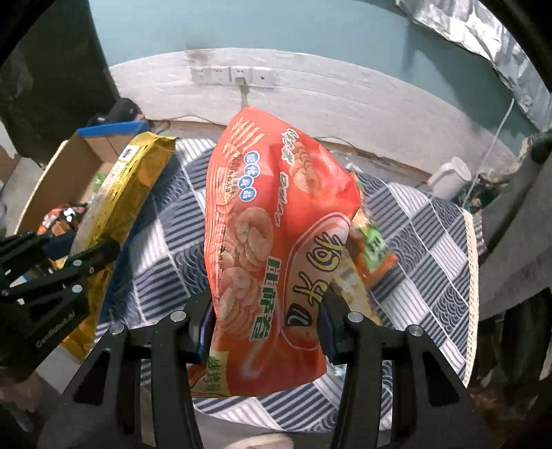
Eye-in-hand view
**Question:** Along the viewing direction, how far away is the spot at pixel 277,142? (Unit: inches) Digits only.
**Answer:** 3.6

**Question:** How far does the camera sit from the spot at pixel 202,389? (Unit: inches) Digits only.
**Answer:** 2.7

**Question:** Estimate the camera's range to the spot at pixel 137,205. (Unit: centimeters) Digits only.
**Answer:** 15.9

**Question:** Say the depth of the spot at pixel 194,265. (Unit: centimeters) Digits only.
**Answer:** 27.8

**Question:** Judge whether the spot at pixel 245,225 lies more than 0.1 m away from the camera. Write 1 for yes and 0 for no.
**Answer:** 0

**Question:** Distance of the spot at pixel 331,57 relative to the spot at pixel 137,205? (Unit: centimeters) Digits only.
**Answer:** 72.2

